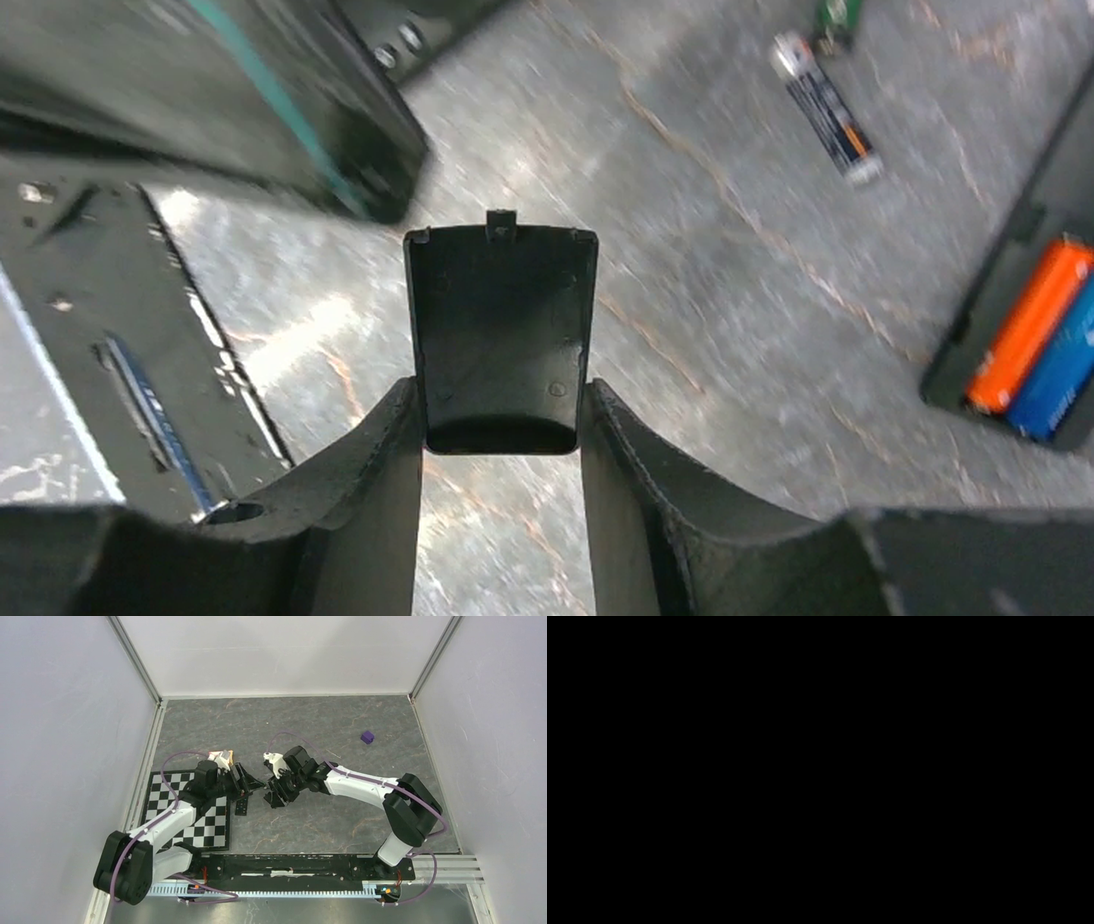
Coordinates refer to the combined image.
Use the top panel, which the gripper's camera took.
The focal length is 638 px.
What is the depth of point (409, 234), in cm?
12.8
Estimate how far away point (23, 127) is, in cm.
7.1
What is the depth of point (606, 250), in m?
0.204
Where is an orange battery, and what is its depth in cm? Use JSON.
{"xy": [1023, 330], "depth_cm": 15.4}
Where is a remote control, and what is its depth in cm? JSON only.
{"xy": [1054, 185], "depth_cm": 14.6}
